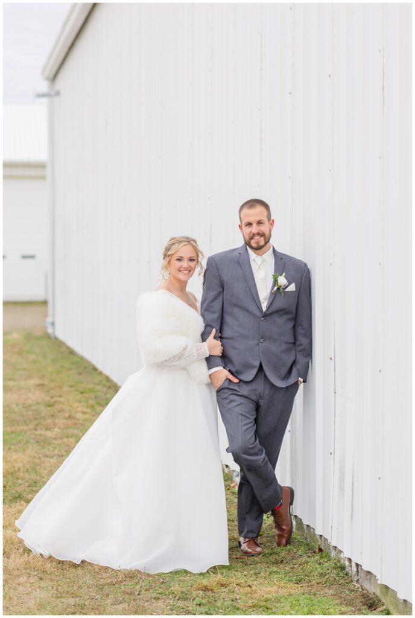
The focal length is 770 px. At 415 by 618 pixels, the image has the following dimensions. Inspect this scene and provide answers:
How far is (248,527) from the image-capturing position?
14.9ft

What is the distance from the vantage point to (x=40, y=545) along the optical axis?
4.46m

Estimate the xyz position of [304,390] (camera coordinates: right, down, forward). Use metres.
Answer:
(0.60, 0.51, 4.79)

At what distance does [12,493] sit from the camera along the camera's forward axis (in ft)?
19.2

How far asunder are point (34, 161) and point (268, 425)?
23934 mm

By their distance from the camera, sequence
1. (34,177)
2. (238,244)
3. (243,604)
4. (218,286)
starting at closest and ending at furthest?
(243,604)
(218,286)
(238,244)
(34,177)

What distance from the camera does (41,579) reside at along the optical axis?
416 cm

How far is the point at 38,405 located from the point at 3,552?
5037mm

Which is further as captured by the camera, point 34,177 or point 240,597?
point 34,177

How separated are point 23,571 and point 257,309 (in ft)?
6.42

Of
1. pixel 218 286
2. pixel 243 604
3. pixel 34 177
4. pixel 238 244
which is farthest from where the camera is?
pixel 34 177

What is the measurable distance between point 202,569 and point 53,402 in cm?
580

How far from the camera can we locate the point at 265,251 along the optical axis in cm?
448

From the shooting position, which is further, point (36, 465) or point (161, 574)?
point (36, 465)

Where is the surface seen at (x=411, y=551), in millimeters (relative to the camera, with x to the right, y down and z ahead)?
(910, 1079, 3422)

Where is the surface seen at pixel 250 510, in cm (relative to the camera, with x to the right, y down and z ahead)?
(25, 119, 453)

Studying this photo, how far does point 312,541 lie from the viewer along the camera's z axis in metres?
4.66

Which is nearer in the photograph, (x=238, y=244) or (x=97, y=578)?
(x=97, y=578)

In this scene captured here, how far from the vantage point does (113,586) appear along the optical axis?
4.04m

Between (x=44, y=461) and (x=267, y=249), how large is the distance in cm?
338

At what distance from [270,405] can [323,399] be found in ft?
1.05

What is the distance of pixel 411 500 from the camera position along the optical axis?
11.2ft

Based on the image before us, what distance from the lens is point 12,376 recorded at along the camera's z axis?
11773 mm
